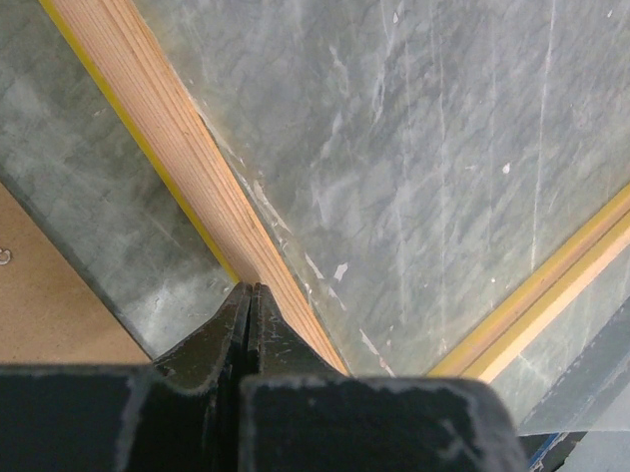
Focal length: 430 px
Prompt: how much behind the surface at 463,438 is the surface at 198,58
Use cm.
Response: 10.2

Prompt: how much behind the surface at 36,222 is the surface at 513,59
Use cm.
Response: 9.4

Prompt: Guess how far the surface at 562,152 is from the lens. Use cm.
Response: 26.4

